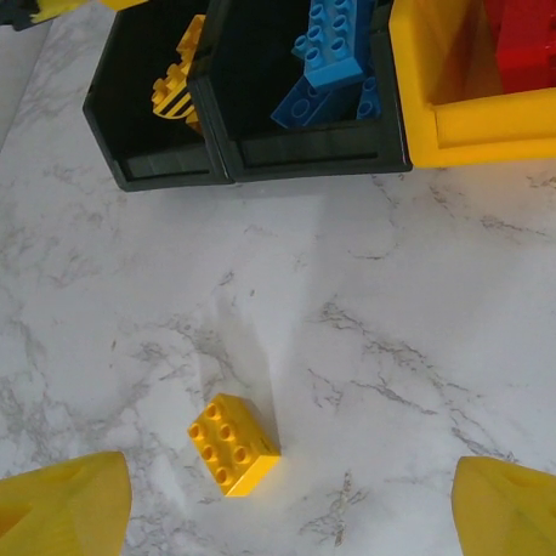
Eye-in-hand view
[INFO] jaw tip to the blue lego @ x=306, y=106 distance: 260mm
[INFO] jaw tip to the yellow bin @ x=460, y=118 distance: 187mm
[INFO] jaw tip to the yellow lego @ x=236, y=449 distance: 168mm
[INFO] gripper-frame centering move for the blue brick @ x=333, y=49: right 22mm, then up 86mm
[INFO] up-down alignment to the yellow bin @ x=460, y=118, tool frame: up 55mm
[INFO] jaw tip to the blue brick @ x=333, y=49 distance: 244mm
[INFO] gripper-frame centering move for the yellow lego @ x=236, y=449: left 30mm, then down 108mm
